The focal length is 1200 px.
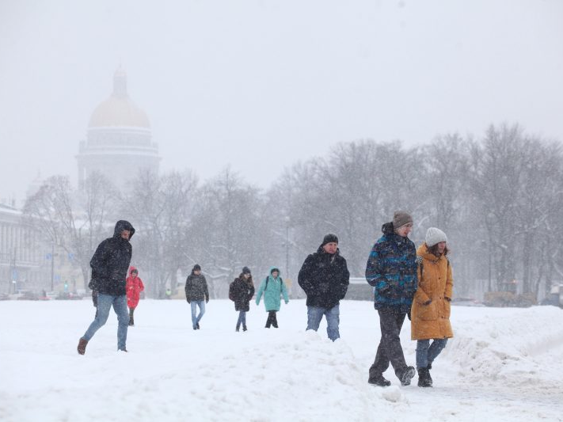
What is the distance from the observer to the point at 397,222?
11896 millimetres

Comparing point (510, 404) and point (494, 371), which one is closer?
point (510, 404)

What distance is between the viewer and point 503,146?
233 ft

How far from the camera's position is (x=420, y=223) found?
7305cm

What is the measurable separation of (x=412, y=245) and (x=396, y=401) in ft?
7.66

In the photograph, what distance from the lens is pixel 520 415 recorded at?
9842mm

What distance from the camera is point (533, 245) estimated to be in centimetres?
7374

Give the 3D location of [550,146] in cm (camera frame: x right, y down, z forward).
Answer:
(1665, -397, 7410)

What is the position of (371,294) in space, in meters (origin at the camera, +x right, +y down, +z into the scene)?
(4.34, 4.00, 57.74)

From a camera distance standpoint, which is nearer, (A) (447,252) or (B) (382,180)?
(A) (447,252)

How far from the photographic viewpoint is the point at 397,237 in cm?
1197

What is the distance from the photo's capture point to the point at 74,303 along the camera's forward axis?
4538 cm

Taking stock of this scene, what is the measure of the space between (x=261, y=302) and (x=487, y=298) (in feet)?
60.5

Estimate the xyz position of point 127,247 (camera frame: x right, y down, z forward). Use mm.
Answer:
(-1919, 455, 15018)

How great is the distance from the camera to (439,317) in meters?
12.2

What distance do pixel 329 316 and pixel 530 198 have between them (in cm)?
5826

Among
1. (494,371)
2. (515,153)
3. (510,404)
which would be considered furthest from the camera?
(515,153)

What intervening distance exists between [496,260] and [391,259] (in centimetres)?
6200

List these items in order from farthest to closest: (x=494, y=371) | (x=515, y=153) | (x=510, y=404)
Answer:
(x=515, y=153) > (x=494, y=371) > (x=510, y=404)

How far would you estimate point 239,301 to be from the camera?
23.6 m

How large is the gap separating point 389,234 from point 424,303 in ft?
2.65

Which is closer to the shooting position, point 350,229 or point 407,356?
point 407,356

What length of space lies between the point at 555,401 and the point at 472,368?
3.22m
